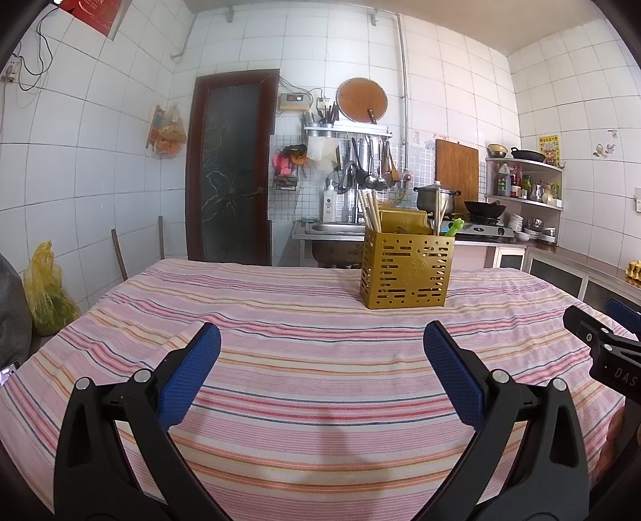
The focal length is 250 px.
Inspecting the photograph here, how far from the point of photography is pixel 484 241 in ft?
3.990

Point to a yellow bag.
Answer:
[46,289]

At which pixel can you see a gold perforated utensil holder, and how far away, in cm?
(407, 271), 39.8 cm

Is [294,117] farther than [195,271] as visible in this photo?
Yes

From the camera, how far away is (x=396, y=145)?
1.606m

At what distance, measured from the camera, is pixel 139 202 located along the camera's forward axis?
1.319m

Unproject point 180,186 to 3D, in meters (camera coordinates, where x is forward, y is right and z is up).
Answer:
(1.580, -1.038, 0.508)

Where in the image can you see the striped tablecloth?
(313,361)

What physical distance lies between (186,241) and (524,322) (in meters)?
1.954

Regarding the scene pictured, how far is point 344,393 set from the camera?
21.4 cm

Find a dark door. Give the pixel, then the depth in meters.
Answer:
(230, 168), 1.598 meters

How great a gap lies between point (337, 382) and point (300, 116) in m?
1.690

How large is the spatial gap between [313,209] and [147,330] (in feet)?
4.849

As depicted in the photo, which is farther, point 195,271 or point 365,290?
point 195,271

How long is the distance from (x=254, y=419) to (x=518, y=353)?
33.7 cm

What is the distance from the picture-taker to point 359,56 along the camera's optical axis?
142.6 centimetres

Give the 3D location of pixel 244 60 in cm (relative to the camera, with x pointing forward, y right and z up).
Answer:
(137.5, -57.8, 147.1)

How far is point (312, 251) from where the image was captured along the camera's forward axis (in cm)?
129.2

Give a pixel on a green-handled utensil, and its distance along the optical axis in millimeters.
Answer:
[455,227], 386 millimeters

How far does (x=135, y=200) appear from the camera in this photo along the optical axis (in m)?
1.262

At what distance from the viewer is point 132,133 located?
3.563 feet
